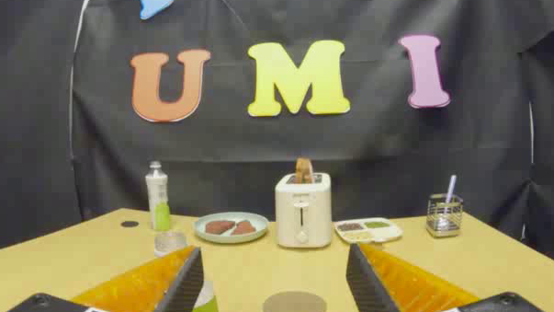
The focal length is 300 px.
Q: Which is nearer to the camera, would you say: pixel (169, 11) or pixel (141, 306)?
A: pixel (141, 306)
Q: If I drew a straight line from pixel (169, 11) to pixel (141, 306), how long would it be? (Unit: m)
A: 1.179 m
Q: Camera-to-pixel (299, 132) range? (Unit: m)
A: 0.939 m
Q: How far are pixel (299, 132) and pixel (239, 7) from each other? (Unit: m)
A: 0.559 m
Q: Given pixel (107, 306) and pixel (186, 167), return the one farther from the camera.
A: pixel (186, 167)
